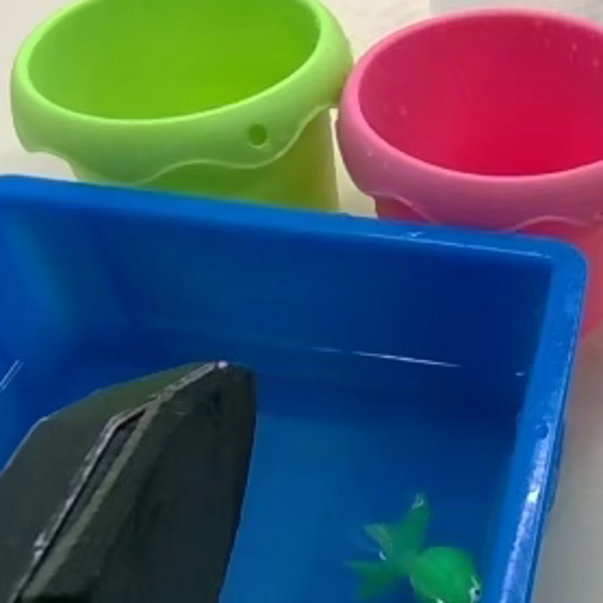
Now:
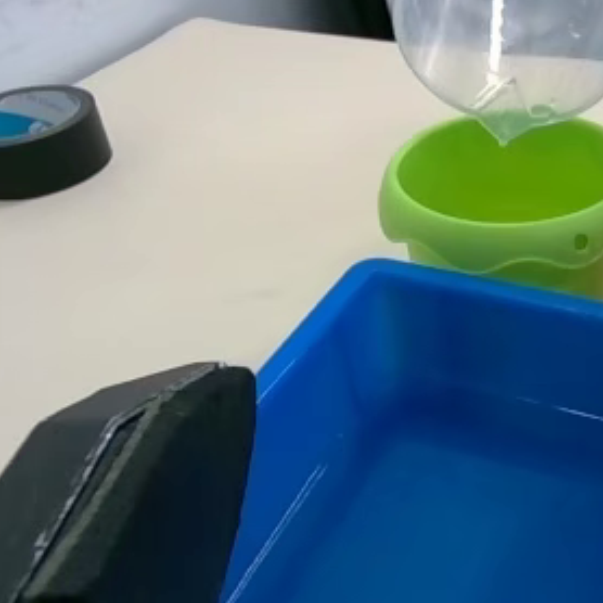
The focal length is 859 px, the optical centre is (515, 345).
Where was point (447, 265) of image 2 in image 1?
[94, 177]
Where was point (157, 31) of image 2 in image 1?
out of view
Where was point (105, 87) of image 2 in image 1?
out of view
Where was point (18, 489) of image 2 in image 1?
on the gripper
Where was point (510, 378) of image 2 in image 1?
[193, 307]
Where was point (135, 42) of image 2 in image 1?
out of view
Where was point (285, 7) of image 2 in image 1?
out of view
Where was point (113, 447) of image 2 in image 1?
on the gripper
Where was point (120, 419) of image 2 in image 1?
on the gripper
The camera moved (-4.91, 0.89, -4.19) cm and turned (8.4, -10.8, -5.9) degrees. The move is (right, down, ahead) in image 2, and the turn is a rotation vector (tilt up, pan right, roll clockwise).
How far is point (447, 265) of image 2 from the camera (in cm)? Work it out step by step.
In image 1: (94, 177)
Lens distortion: small
Without the rotation = (94, 177) rotated by (-8.4, 10.8, 5.9) degrees = (297, 281)
Parallax in x = 297 - 447 = -150 px
Pixels from centre = 297 - 515 = -218 px
Depth = (focal length * move right - pixels from centre * move ahead) / parallax = (859 * (-4.91) - (-218) * (-4.19)) / (-150) = (-4217.69 - 913.42) / (-150) = -5131.11 / (-150) = 34.2 cm
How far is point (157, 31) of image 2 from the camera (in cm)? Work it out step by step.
In image 1: out of view, so can't triangulate
Depth ≈ 80.6 cm
